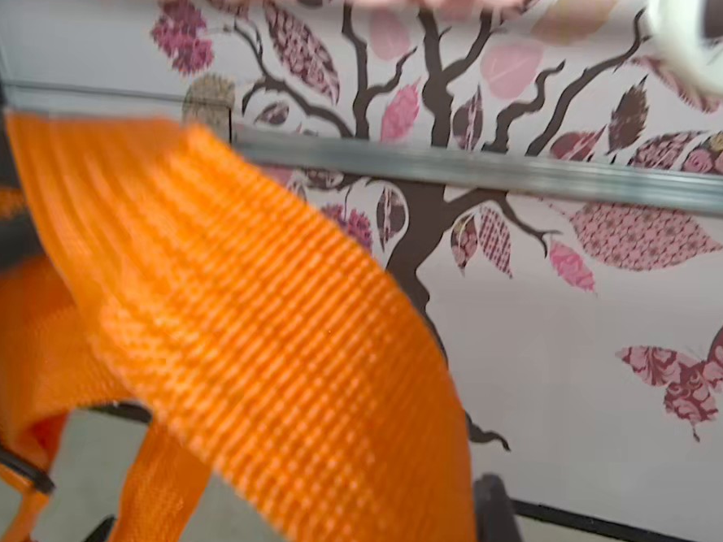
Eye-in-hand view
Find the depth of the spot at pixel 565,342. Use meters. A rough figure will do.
0.65 meters
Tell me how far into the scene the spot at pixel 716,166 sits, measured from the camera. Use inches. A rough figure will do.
19 inches
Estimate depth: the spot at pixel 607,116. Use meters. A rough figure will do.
0.52 meters
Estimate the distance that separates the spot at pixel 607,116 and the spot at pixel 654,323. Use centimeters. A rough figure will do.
24 centimeters
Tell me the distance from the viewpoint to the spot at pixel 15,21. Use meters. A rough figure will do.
0.74 meters
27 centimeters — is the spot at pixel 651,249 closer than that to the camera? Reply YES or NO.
NO
